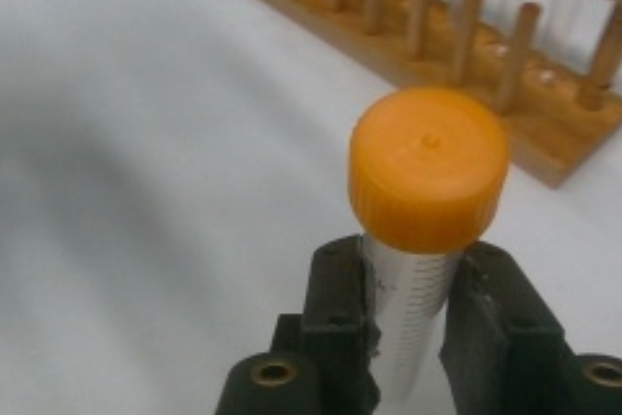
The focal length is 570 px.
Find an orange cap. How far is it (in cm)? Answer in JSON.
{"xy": [431, 143], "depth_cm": 5.8}
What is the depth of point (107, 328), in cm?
22.7
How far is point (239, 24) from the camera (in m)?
0.345
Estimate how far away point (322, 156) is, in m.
0.283
